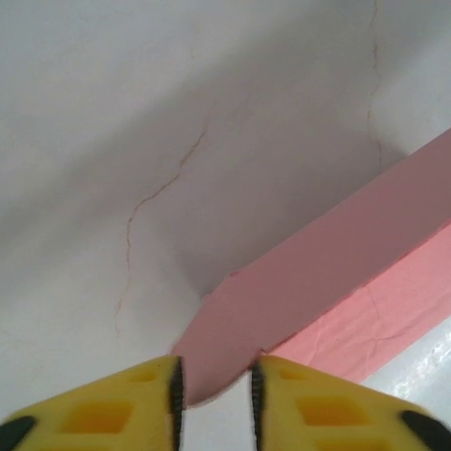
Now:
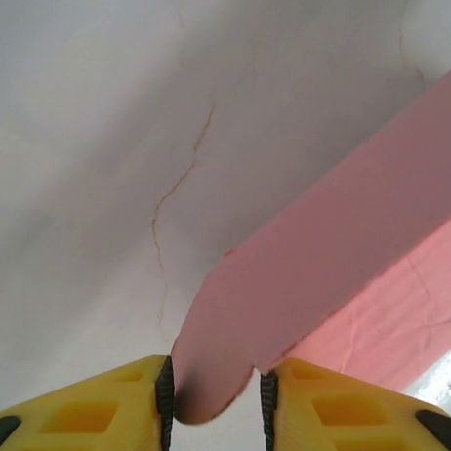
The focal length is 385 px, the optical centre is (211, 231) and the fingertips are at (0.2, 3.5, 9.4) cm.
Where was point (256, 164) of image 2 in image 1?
[232, 189]
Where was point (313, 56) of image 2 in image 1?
[298, 109]
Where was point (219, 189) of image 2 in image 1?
[195, 204]
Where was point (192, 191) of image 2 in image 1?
[171, 200]
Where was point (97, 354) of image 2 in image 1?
[48, 333]
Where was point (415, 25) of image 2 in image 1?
[382, 105]
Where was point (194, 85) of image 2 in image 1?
[192, 109]
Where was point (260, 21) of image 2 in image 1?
[259, 70]
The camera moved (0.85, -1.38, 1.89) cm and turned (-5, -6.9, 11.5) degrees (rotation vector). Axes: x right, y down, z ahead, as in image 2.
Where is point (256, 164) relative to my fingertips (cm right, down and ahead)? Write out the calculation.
Same point in image 1: (232, 189)
Lens distortion: small
Corrected for the turn = (232, 189) rotated by (5, 6.9, -11.5) degrees = (267, 146)
Shift in y = 146 - 164 = -18 px
Pixels from centre = 146 - 231 = -85 px
Depth = (focal length × move down - pixels from centre × move ahead) / shift = (385 × (-1.38) - (-85) × 1.89) / (-18) = (-531.3 - (-160.65)) / (-18) = -370.65 / (-18) = 20.6 cm
Right of the camera = (x - centre x) × depth / focal length = (256 - 211) × 20.6 / 385 = 2.4 cm
Down from the camera = (y - centre y) × depth / focal length = (164 - 231) × 20.6 / 385 = -3.6 cm
From the fingertips = (right, down, depth) - fingertips = (2.4, -3.6, 20.6) - (0.2, 3.5, 9.4) = (2.2, -7.1, 11.2) cm
Would the fingertips close on that exact spot? no
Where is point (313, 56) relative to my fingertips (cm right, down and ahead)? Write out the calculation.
Same point in image 1: (298, 109)
Lens distortion: small, but there's too little parallax to triangulate reliably
Depth by eye ≈ 20.0 cm
Right of the camera = (x - centre x) × depth / focal length = (313 - 211) × 20.0 / 385 = 5.3 cm
Down from the camera = (y - centre y) × depth / focal length = (56 - 231) × 20.0 / 385 = -9.1 cm
From the fingertips = (right, down, depth) - fingertips = (5.3, -9.1, 20.0) - (0.2, 3.5, 9.4) = (5.1, -12.6, 10.6) cm
Would the fingertips close on that exact spot? no
